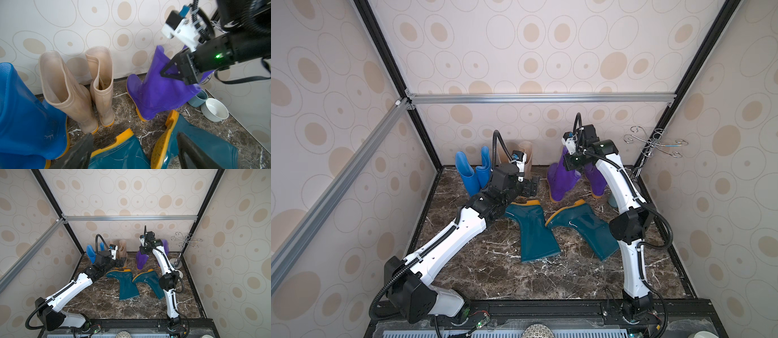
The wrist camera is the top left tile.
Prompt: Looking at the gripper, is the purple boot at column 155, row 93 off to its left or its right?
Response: right

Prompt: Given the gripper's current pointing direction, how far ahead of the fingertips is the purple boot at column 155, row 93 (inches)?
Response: approx. 8.0 inches

